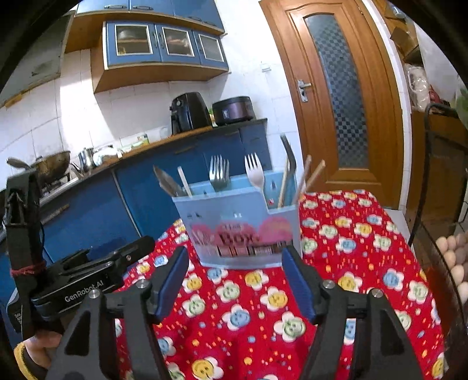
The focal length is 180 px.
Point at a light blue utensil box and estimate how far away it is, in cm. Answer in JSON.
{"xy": [231, 227], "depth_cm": 26.0}
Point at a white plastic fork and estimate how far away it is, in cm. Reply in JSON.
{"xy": [254, 170], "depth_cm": 28.4}
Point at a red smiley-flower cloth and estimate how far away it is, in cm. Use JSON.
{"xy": [233, 325], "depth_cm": 19.8}
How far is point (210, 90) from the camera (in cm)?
152.5
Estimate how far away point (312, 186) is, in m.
1.429
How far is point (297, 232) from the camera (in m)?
0.255
